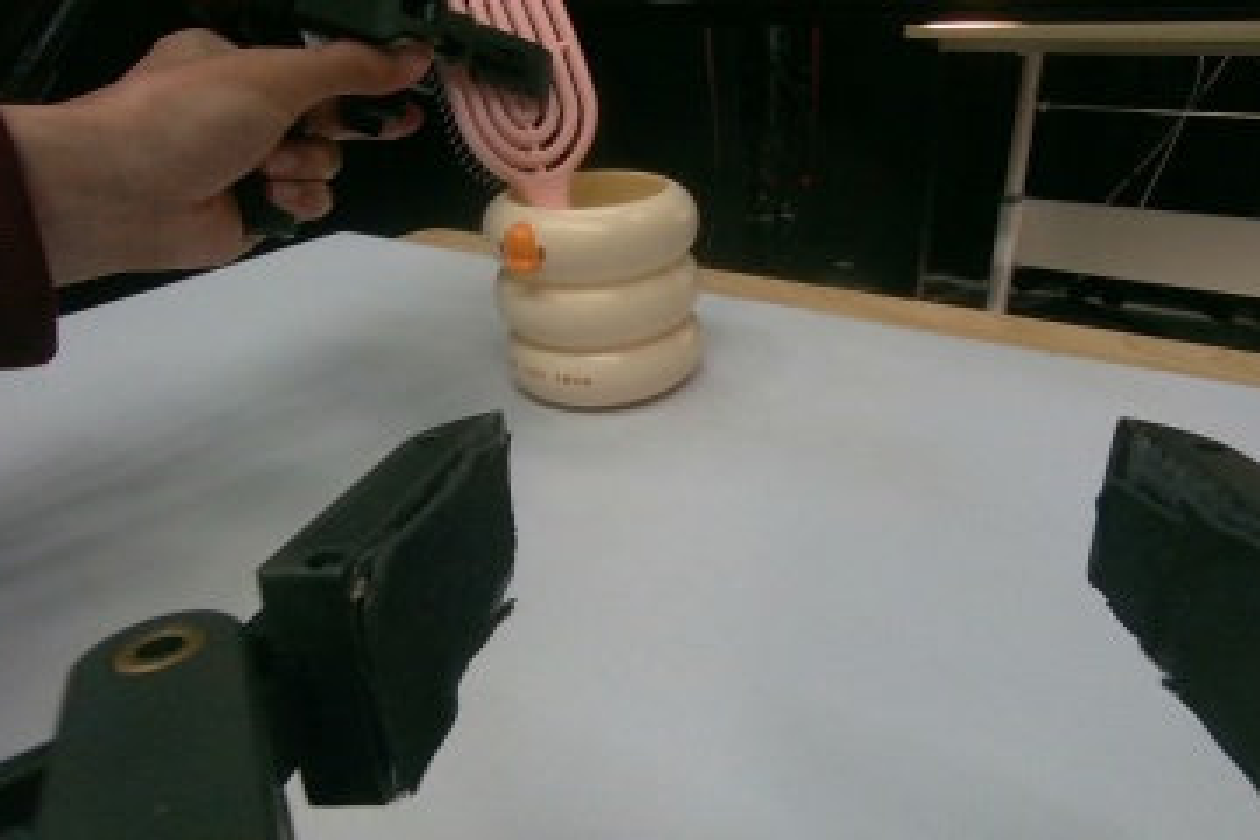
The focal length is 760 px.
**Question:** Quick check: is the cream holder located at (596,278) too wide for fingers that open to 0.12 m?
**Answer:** No.

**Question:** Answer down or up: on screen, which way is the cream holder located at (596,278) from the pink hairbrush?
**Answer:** Down.

